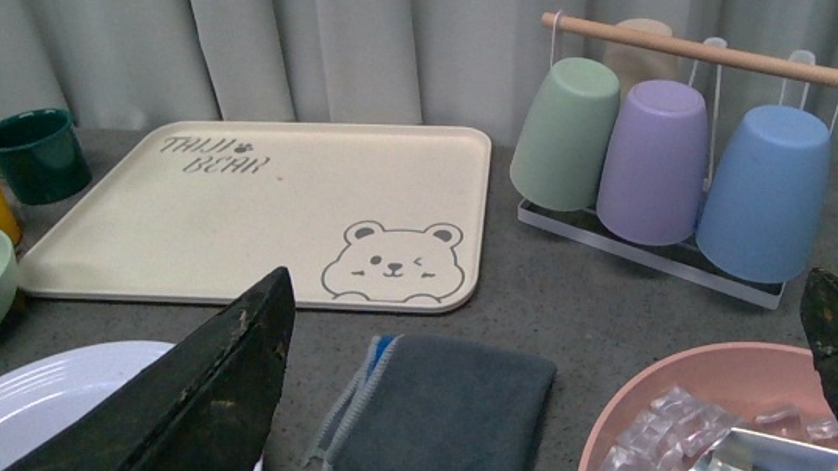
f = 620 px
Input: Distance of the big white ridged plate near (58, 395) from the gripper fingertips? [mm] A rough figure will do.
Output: 447
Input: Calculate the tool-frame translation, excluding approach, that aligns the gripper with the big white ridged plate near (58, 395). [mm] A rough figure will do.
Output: left by 292 / down by 279
